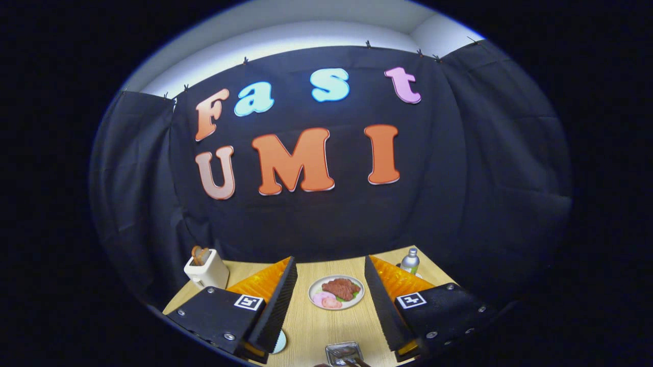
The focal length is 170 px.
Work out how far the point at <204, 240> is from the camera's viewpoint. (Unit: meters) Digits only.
0.813
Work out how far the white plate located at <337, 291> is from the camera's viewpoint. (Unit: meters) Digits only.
0.495
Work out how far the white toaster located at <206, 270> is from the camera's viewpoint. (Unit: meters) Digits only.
0.424
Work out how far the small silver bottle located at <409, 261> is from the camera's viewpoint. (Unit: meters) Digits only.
0.464
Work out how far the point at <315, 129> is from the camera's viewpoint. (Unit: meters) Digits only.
0.659
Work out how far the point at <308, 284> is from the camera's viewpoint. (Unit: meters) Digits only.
0.587
